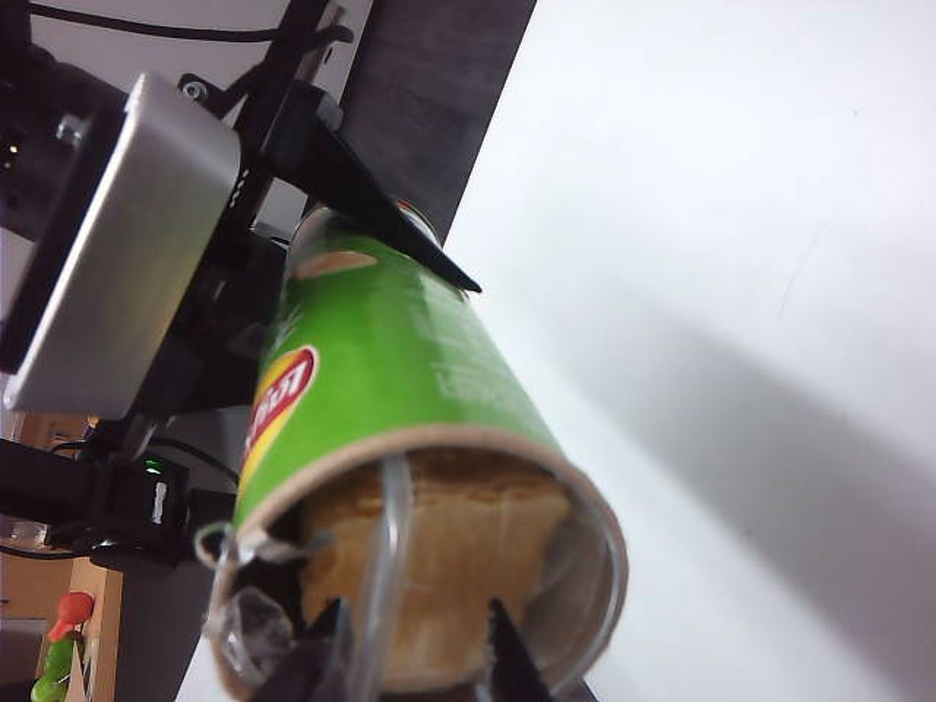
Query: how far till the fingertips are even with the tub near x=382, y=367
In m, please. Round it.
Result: 0.05 metres
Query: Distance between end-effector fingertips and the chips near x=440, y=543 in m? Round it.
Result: 0.02 metres
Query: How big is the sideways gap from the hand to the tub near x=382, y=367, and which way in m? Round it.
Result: Left by 0.01 metres
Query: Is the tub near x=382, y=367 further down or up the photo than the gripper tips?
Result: Up
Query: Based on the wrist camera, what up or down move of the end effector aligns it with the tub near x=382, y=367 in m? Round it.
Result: Up by 0.01 metres
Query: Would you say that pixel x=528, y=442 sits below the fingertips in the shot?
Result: No
